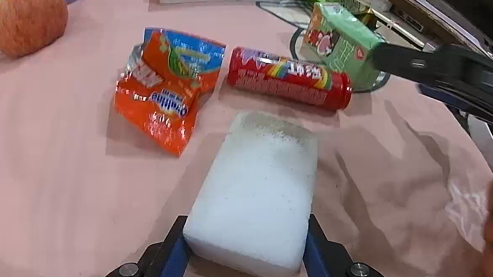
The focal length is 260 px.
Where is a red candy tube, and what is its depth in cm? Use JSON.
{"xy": [254, 70], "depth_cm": 16.7}
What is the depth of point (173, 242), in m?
0.10
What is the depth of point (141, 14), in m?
0.24
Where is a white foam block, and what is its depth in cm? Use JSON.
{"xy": [250, 213], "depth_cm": 10.4}
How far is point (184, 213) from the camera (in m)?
0.13
